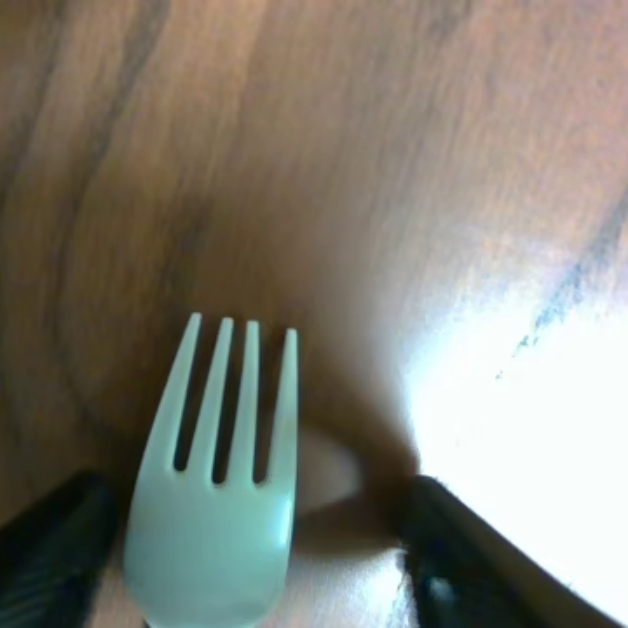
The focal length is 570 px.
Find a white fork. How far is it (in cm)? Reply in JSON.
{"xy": [210, 531], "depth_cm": 8.4}
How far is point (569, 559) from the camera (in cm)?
9.6
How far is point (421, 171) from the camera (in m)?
0.084
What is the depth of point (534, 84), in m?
0.081
